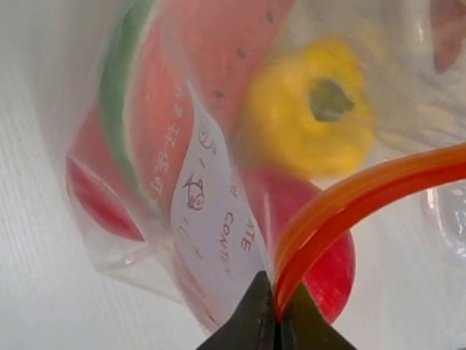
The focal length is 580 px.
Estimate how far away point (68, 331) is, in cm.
37.0
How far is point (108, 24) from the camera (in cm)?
32.5
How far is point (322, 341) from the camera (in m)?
0.097
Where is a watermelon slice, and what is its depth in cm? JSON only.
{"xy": [210, 3], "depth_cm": 24.4}
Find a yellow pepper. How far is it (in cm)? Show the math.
Position in the image: (306, 111)
Endpoints: (291, 54), (320, 178)
Size in pixels = sqrt((320 - 291)^2 + (178 - 54)^2) = 127 px
Actual size ≈ 6.1 cm
Distance from the camera = focal length * actual size / size in pixels = 580 * 6.1 / 127 = 27.9 cm
